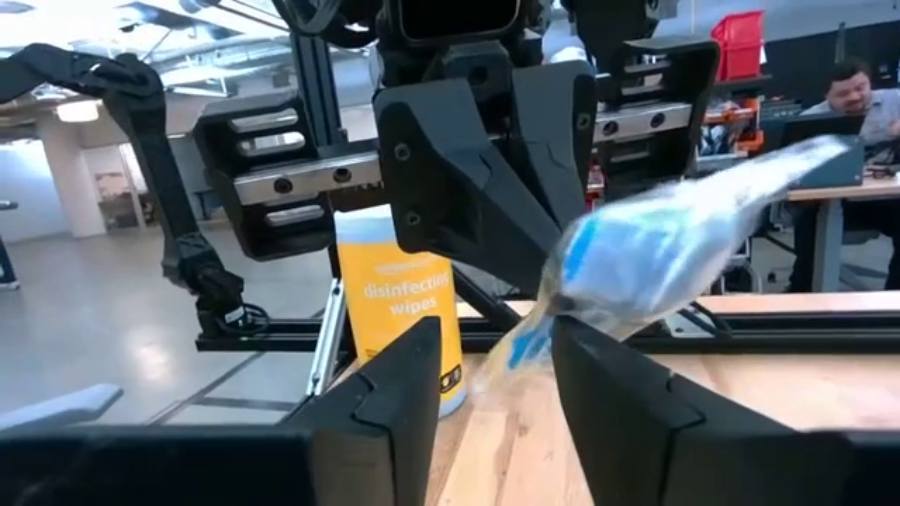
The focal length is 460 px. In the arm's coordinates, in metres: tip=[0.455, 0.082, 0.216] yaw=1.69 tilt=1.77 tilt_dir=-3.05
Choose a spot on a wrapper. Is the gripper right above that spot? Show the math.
Wrapper: pixel (641, 255)
Going straight down, the gripper lands: below the picture
Error right in the picture ≈ 0.035 m
Error up in the picture ≈ -0.003 m
Picture right, in the arm's axes = (cos(yaw), sin(yaw)) = (cos(1.69), sin(1.69)) = (-0.119, 0.993)
Picture up, in the arm's axes = (-sin(yaw), cos(yaw)) = (-0.993, -0.119)
Move = error right × picture right + error up × picture up = 0.035 × (-0.119, 0.993) + (-0.003) × (-0.993, -0.119) = (-0.001, 0.035) m
Target = tip + move = (0.455, 0.082) + (-0.001, 0.035) = (0.454, 0.117) m
Length of the move = √((-0.001)² + 0.035²) = 0.035 m
Lined up (within 0.02 m)? 0.035 ≥ 0.02, so no
